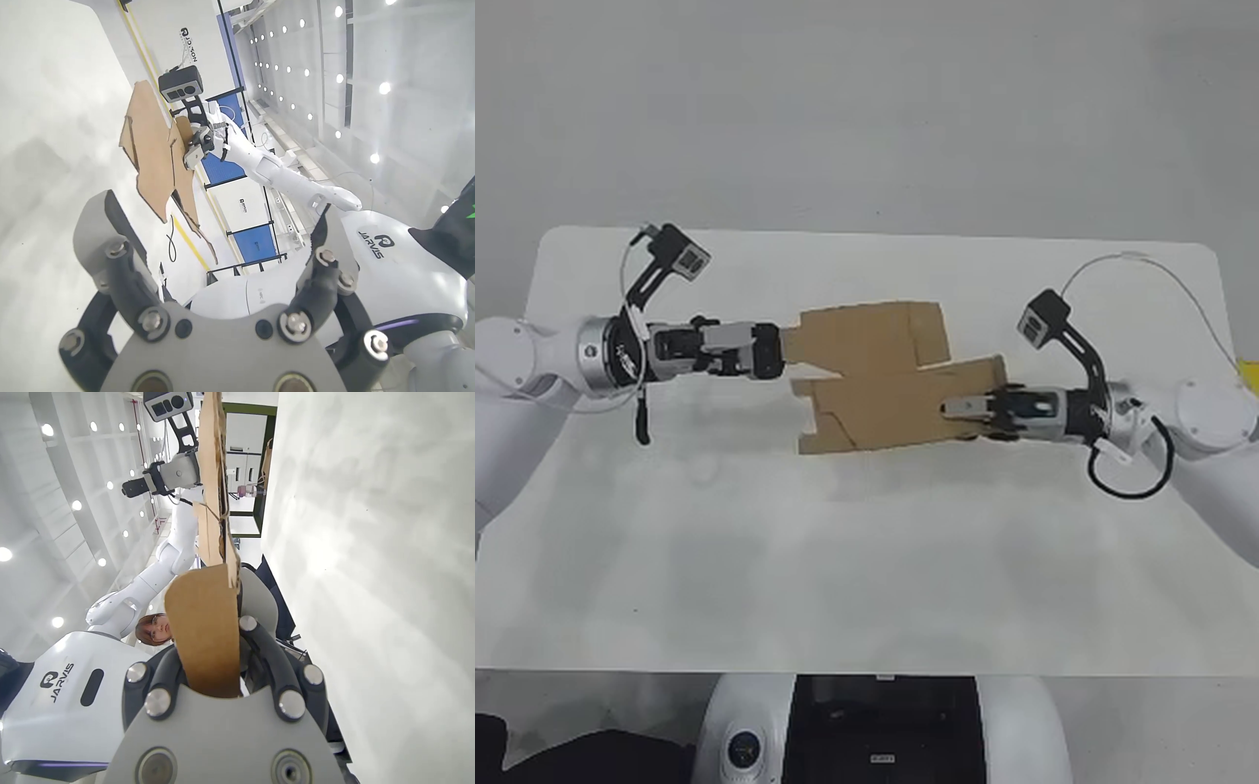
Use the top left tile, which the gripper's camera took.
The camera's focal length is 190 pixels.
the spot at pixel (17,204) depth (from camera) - 0.19 m.
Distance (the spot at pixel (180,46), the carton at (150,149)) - 3.05 m.
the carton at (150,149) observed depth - 0.17 m.
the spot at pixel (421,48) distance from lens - 2.70 m.
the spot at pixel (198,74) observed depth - 0.29 m.
